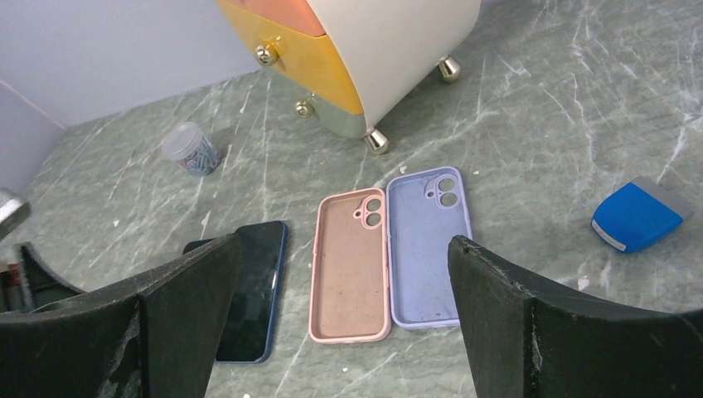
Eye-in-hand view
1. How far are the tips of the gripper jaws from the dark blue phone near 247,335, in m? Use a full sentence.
The dark blue phone near 247,335 lies roughly 0.249 m from the fingertips.
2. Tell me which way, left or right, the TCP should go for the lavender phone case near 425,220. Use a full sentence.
Aligning the TCP with the lavender phone case near 425,220 requires a shift to the right.
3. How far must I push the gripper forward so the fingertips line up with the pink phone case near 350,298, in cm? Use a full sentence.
The gripper's remaining advance to be level with the pink phone case near 350,298 is 6.1 cm.
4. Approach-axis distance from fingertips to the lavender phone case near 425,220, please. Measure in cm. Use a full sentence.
The approach-axis offset between the TCP and the lavender phone case near 425,220 is 12.4 cm.
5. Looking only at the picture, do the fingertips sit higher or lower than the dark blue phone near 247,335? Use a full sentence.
The fingertips are higher in the picture.
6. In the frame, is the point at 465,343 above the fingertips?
No.
